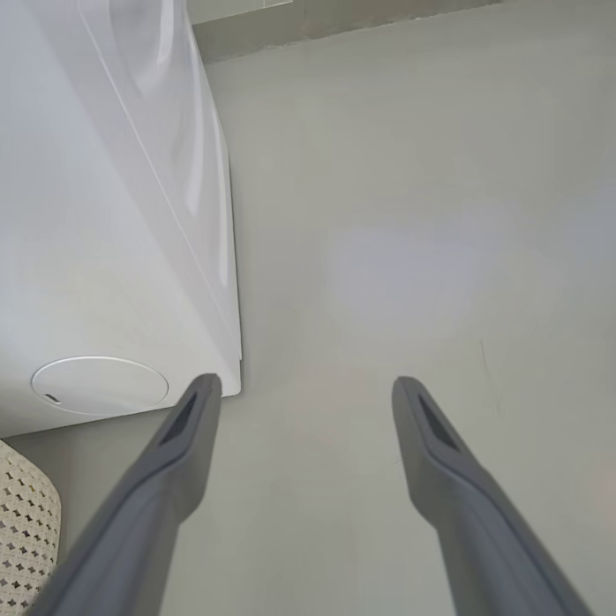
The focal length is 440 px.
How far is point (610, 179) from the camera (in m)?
0.493
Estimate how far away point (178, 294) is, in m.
0.269
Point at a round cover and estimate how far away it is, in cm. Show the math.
Pixel: (98, 386)
Edges: (32, 387), (168, 387)
Apparent span = 168 - 32 = 136 px
True span ~ 10.3 cm
Distance from the camera = focal length * true span / apparent span = 440 * 10.3 / 136 = 33.3 cm
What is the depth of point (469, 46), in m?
0.717
